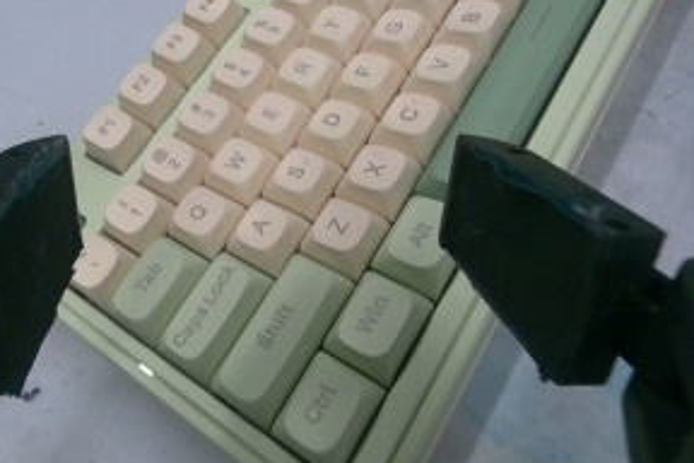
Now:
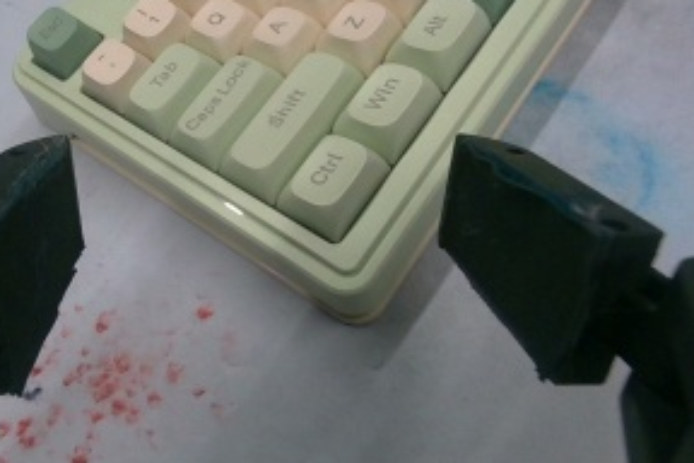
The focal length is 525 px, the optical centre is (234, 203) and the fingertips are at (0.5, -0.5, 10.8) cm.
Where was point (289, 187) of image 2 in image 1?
[283, 419]
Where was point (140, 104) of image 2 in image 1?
[125, 313]
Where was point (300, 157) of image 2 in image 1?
[292, 381]
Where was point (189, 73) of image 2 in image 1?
[174, 276]
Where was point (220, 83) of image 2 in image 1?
[206, 290]
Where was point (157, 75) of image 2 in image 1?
[141, 278]
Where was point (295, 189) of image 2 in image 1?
[288, 425]
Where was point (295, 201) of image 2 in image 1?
[289, 439]
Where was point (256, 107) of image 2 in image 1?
[244, 317]
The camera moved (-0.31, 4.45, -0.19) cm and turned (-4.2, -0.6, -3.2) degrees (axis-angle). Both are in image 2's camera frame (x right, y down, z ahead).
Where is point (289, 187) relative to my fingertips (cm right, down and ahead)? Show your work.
Match in image 1: (283, 419)
Lens distortion: small
Without the rotation = (283, 419) rotated by (4.2, 0.6, 3.2) degrees = (276, 378)
Shift in y = 378 − 187 = 191 px
Pixels from centre = 378 − 203 = 175 px
Depth = (focal length × move down − pixels from centre × move ahead) / shift = (525 × 4.45 − 175 × (-0.19)) / 191 = (2336.25 − (-33.25)) / 191 = 2369.5 / 191 = 12.4 cm
Right of the camera = (x − centre x) × depth / focal length = (289 − 234) × 12.4 / 525 = 1.3 cm
Down from the camera = (y − centre y) × depth / focal length = (187 − 203) × 12.4 / 525 = -0.4 cm
Offset = (right, down, depth) − fingertips = (1.3, -0.4, 12.4) − (0.5, -0.5, 10.8) = (0.8, 0.1, 1.6) cm
If I closed now, would that point be between the fingertips? no
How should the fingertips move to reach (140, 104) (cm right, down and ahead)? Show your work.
Match in image 1: (125, 313)
Lens distortion: small
Without the rotation = (125, 313) rotated by (4.2, 0.6, 3.2) degrees = (127, 267)
Shift in y = 267 − 104 = 163 px
Pixels from centre = 267 − 203 = 64 px
Depth = (focal length × move down − pixels from centre × move ahead) / shift = (525 × 4.45 − 64 × (-0.19)) / 163 = (2336.25 − (-12.16)) / 163 = 2348.41 / 163 = 14.4 cm
Right of the camera = (x − centre x) × depth / focal length = (140 − 234) × 14.4 / 525 = -2.6 cm
Down from the camera = (y − centre y) × depth / focal length = (104 − 203) × 14.4 / 525 = -2.7 cm
Offset = (right, down, depth) − fingertips = (-2.6, -2.7, 14.4) − (0.5, -0.5, 10.8) = (-3.1, -2.2, 3.6) cm
If I closed now, would that point be between the fingertips? no
